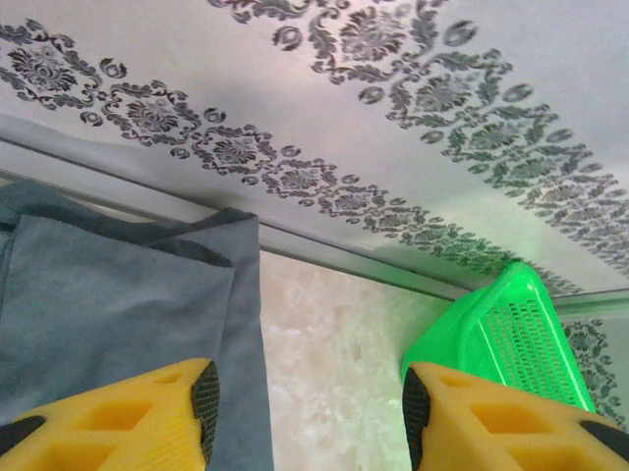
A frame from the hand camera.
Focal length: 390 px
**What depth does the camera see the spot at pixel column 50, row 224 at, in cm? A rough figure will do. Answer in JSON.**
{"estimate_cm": 24}

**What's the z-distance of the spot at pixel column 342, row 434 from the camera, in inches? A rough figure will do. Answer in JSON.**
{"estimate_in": 14}

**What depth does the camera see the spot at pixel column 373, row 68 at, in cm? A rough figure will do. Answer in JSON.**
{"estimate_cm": 20}

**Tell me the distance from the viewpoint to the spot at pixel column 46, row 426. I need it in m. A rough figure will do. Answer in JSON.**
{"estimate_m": 0.06}

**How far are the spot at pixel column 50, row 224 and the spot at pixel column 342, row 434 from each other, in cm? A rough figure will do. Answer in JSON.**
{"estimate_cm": 30}

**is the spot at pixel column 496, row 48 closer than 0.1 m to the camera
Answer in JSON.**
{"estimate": false}

